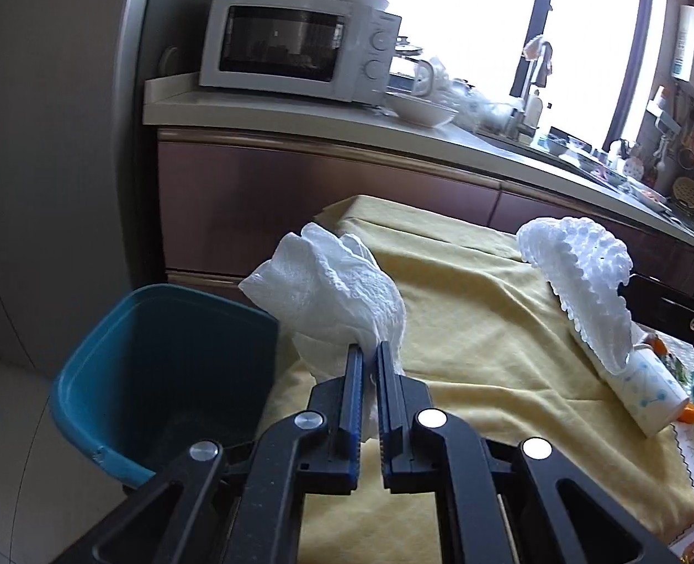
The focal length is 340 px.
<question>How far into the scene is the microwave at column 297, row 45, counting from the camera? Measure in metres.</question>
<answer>Maybe 0.627 metres.</answer>
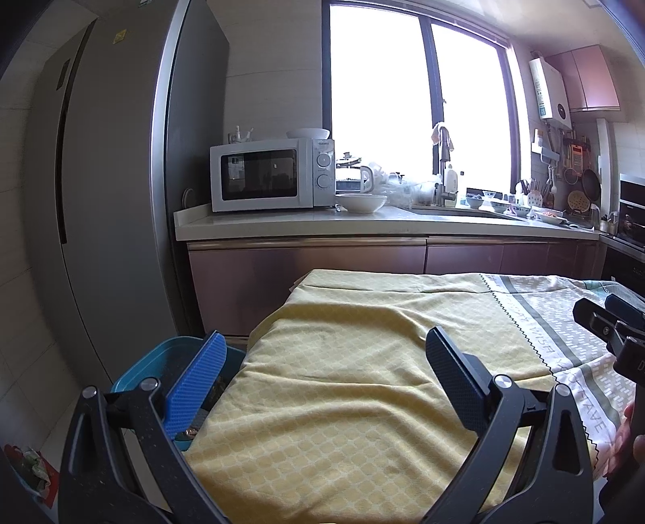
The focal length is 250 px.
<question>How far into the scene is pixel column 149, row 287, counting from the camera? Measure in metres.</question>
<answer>Maybe 0.586 metres.</answer>
